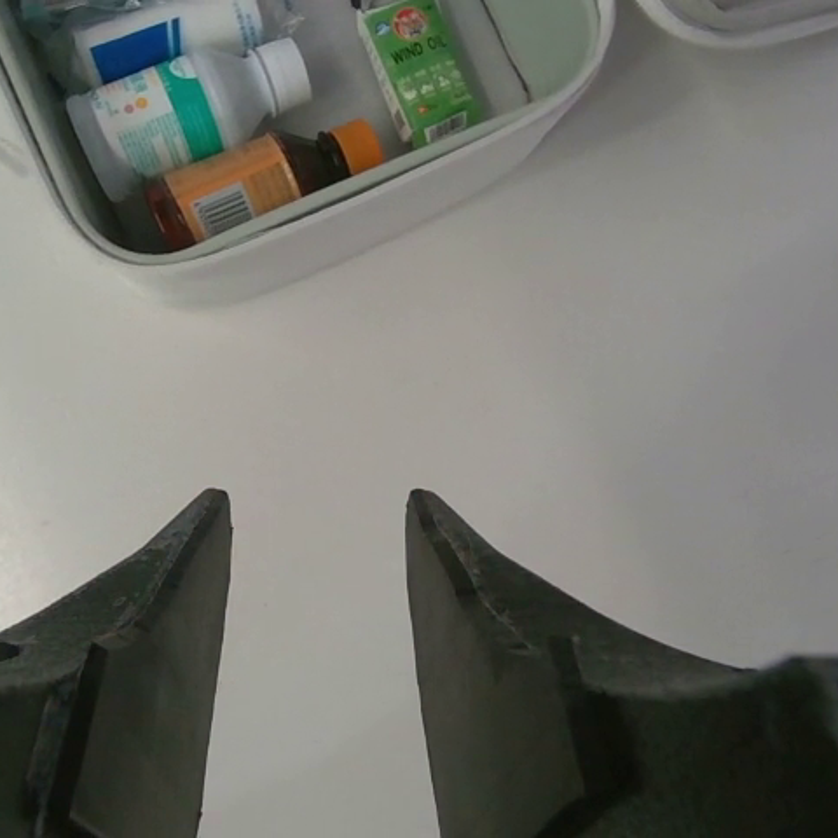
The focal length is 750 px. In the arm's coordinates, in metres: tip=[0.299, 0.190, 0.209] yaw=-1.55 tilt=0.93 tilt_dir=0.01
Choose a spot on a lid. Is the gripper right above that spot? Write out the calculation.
Lid: at (280, 60)
Spot straight below the gripper: (311, 473)
Offset right in the image ~ -0.013 m
Offset up in the image ~ 0.176 m
Image right, in the arm's axes = (cos(yaw), sin(yaw)) = (cos(-1.55), sin(-1.55)) = (0.021, -1.000)
Image up, in the arm's axes = (-sin(yaw), cos(yaw)) = (1.000, 0.021)
Move = offset right * image right + offset up * image up = -0.013 * (0.021, -1.000) + 0.176 * (1.000, 0.021) = (0.176, 0.017) m
New position = tip + move = (0.299, 0.190) + (0.176, 0.017) = (0.475, 0.207) m
Length of the move = sqrt(0.176**2 + 0.017**2) = 0.177 m
Lined up (within 0.02 m)? 0.177 >= 0.02, so no
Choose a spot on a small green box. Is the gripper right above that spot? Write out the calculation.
Small green box: at (419, 121)
Spot straight below the gripper: (311, 473)
Offset right in the image ~ 0.048 m
Offset up in the image ~ 0.157 m
Image right, in the arm's axes = (cos(yaw), sin(yaw)) = (cos(-1.55), sin(-1.55)) = (0.021, -1.000)
Image up, in the arm's axes = (-sin(yaw), cos(yaw)) = (1.000, 0.021)
Move = offset right * image right + offset up * image up = 0.048 * (0.021, -1.000) + 0.157 * (1.000, 0.021) = (0.158, -0.045) m
New position = tip + move = (0.299, 0.190) + (0.158, -0.045) = (0.457, 0.145) m
Length of the move = sqrt(0.158**2 + (-0.045)**2) = 0.164 m
Lined up (within 0.02 m)? 0.164 >= 0.02, so no
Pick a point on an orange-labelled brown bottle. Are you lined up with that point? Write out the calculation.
Orange-labelled brown bottle: at (261, 175)
Spot straight below the gripper: (311, 473)
Offset right in the image ~ -0.020 m
Offset up in the image ~ 0.122 m
Image right, in the arm's axes = (cos(yaw), sin(yaw)) = (cos(-1.55), sin(-1.55)) = (0.021, -1.000)
Image up, in the arm's axes = (-sin(yaw), cos(yaw)) = (1.000, 0.021)
Move = offset right * image right + offset up * image up = -0.020 * (0.021, -1.000) + 0.122 * (1.000, 0.021) = (0.122, 0.023) m
New position = tip + move = (0.299, 0.190) + (0.122, 0.023) = (0.421, 0.213) m
Length of the move = sqrt(0.122**2 + 0.023**2) = 0.124 m
Lined up (within 0.02 m)? 0.124 >= 0.02, so no
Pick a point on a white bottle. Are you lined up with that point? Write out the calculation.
White bottle: at (182, 112)
Spot straight below the gripper: (311, 473)
Offset right in the image ~ -0.053 m
Offset up in the image ~ 0.149 m
Image right, in the arm's axes = (cos(yaw), sin(yaw)) = (cos(-1.55), sin(-1.55)) = (0.021, -1.000)
Image up, in the arm's axes = (-sin(yaw), cos(yaw)) = (1.000, 0.021)
Move = offset right * image right + offset up * image up = -0.053 * (0.021, -1.000) + 0.149 * (1.000, 0.021) = (0.148, 0.056) m
New position = tip + move = (0.299, 0.190) + (0.148, 0.056) = (0.447, 0.246) m
Length of the move = sqrt(0.148**2 + 0.056**2) = 0.158 m
Lined up (within 0.02 m)? 0.158 >= 0.02, so no
